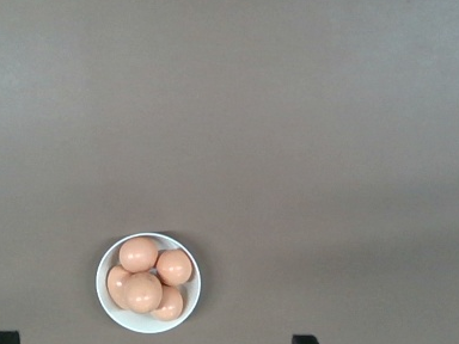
Q: Looking at the egg seen at (138, 252), how wide is it? Answer in millimetres. Number only.
A: 41
Q: Please tell me the depth of the bowl seen at (138, 323) as seen from the camera. Answer in millimetres. Number only.
A: 537
Q: Give an estimate of the distance between the egg seen at (138, 252) and the bowl seen at (138, 323). Answer in millimetres. Number only.
A: 89
Q: Find the depth of the egg seen at (138, 252). Answer in millimetres. Number only.
A: 513
